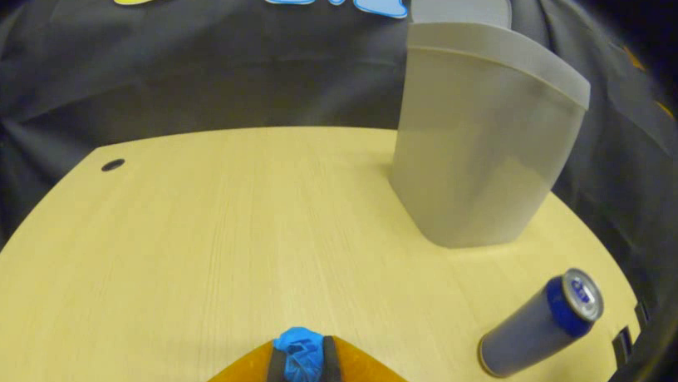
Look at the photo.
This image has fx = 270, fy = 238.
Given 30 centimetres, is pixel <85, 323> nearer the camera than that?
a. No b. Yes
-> b
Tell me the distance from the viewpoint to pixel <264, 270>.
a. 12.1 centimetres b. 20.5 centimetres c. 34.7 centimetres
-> b
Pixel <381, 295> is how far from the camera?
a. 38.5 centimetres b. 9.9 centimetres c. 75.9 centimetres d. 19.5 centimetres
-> d
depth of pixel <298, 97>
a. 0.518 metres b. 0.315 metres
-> a
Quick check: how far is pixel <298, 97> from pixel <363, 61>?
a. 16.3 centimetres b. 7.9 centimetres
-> a
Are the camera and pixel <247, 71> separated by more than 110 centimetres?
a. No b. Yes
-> a
